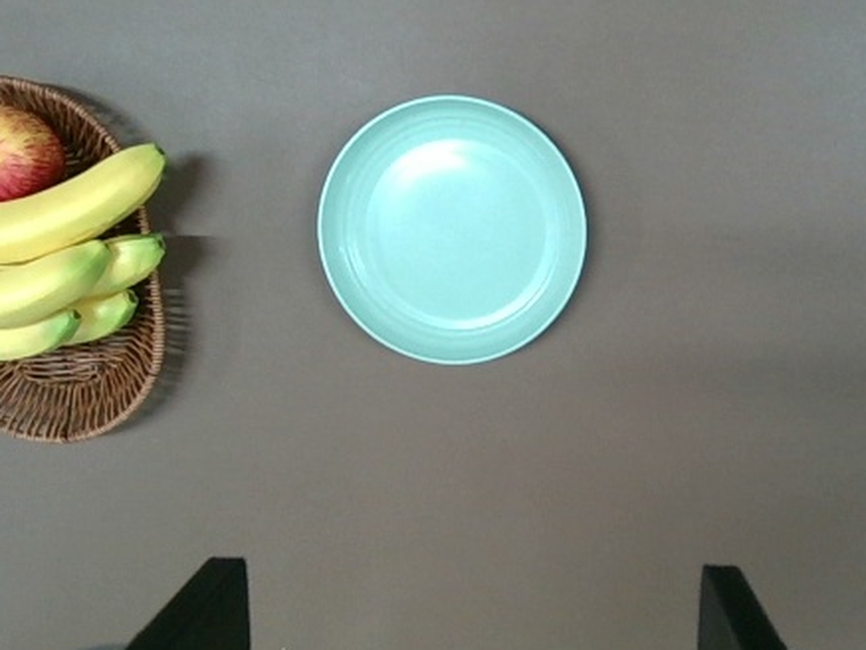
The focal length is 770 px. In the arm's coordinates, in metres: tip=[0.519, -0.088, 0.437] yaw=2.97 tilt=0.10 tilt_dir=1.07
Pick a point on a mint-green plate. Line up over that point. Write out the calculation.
Mint-green plate: at (452, 230)
Going straight down, the gripper lands at: (528, 294)
Gap right in the image ≈ -0.057 m
Gap up in the image ≈ 0.049 m
Image right, in the arm's axes = (cos(yaw), sin(yaw)) = (cos(2.97), sin(2.97)) = (-0.985, 0.171)
Image up, in the arm's axes = (-sin(yaw), cos(yaw)) = (-0.171, -0.985)
Move = gap right × image right + gap up × image up = -0.057 × (-0.985, 0.171) + 0.049 × (-0.171, -0.985) = (0.048, -0.058) m
Goal = tip + move = (0.519, -0.088) + (0.048, -0.058) = (0.567, -0.146) m
Distance to move = √(0.048² + (-0.058)²) = 0.075 m
Lined up already (within 0.02 m)? 0.075 ≥ 0.02, so no
